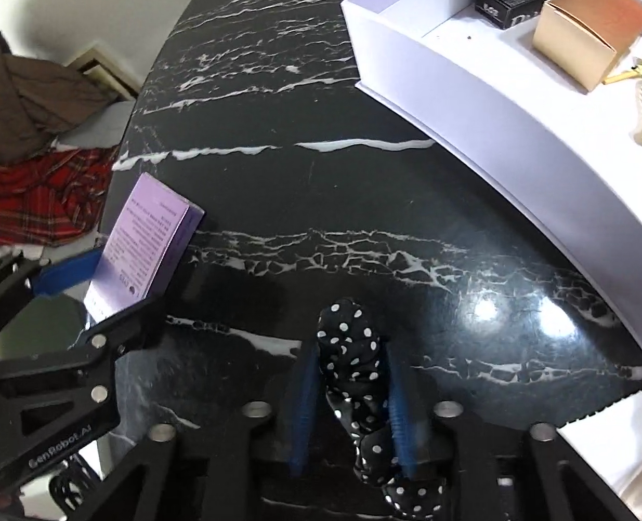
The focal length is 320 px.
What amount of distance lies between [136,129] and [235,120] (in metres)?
0.09

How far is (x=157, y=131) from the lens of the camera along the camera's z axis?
0.602ft

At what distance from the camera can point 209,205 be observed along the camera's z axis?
0.16 m

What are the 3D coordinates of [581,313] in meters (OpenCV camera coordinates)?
(0.112, 0.023, 0.103)

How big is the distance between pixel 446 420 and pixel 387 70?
0.422 feet

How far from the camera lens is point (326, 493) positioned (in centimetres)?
12.1

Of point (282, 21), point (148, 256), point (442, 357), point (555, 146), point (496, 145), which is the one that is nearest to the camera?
point (555, 146)

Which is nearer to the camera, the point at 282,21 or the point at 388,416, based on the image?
the point at 388,416

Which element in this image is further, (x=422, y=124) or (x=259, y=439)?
(x=422, y=124)

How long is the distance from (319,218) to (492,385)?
10.4 cm

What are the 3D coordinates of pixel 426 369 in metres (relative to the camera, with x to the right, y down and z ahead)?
(0.042, 0.044, 0.119)

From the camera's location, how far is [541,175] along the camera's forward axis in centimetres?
8.7

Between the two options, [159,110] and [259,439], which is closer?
[259,439]

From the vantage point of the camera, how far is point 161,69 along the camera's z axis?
19.9cm

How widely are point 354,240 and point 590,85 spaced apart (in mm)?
153

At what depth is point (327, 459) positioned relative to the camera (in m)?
0.12

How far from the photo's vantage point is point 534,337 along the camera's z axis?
0.356 feet

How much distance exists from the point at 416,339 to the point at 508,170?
0.08m

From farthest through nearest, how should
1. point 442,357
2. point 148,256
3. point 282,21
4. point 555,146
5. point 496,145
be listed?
1. point 282,21
2. point 148,256
3. point 442,357
4. point 496,145
5. point 555,146

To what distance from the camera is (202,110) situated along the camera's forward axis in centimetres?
17.4

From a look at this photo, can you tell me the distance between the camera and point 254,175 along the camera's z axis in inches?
6.08

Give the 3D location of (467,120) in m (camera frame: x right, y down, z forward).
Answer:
(0.053, -0.052, 0.102)

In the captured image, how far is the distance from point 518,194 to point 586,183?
42mm
